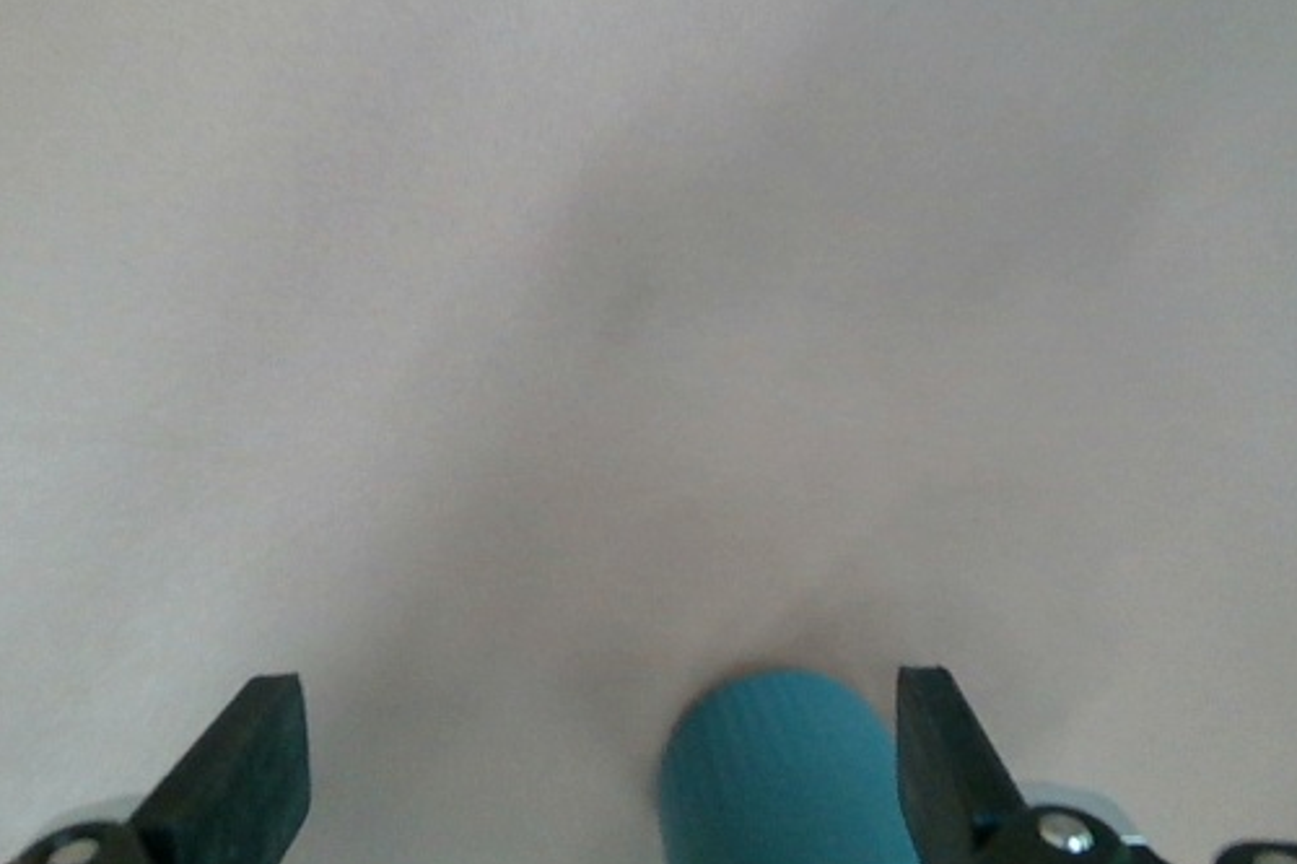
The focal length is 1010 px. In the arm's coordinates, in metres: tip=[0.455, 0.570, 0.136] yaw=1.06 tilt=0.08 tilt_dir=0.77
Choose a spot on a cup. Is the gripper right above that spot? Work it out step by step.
Cup: pixel (779, 808)
Going straight down, the gripper lands at: (589, 460)
Offset right in the image ~ 0.041 m
Offset up in the image ~ -0.065 m
Image right, in the arm's axes = (cos(yaw), sin(yaw)) = (cos(1.06), sin(1.06)) = (0.489, 0.872)
Image up, in the arm's axes = (-sin(yaw), cos(yaw)) = (-0.872, 0.489)
Move = offset right * image right + offset up * image up = 0.041 * (0.489, 0.872) + (-0.065) * (-0.872, 0.489) = (0.077, 0.004) m
New position = tip + move = (0.455, 0.570) + (0.077, 0.004) = (0.532, 0.574) m
Length of the move = sqrt(0.077**2 + 0.004**2) = 0.077 m
Lined up (within 0.02 m)? 0.077 >= 0.02, so no
